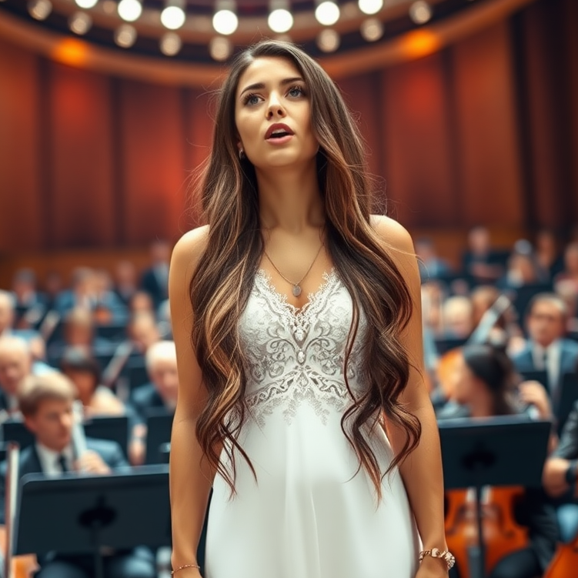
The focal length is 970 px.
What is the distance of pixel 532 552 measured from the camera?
3.45 meters

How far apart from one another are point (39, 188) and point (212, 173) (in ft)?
36.9

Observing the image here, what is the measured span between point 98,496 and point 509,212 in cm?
1003

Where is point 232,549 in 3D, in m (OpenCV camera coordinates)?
(-0.09, 0.42, 1.55)

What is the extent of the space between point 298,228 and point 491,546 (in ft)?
7.16

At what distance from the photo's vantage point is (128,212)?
44.1 ft

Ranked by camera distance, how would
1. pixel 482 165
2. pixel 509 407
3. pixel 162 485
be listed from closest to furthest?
pixel 162 485, pixel 509 407, pixel 482 165

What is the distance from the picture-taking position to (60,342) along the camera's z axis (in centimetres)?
757

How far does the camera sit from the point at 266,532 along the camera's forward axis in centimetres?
155

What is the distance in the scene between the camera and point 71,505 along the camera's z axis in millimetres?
2928

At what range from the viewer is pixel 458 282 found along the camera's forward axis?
28.6 ft

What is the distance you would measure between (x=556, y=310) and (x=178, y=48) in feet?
26.2

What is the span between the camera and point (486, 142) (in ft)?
41.0

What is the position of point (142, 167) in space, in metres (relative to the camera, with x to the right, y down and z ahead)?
(-2.04, -1.69, 13.53)

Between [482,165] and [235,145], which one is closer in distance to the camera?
[235,145]

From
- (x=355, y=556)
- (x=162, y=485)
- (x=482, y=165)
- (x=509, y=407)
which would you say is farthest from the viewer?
(x=482, y=165)

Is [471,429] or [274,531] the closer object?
[274,531]

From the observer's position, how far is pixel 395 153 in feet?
44.4

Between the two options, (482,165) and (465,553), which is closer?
(465,553)

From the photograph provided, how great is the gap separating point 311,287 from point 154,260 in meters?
10.3

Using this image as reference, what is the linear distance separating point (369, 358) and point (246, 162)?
43cm

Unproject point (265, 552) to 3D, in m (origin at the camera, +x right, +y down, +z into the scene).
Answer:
(-0.04, 0.42, 1.54)

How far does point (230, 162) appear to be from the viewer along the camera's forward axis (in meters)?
1.71
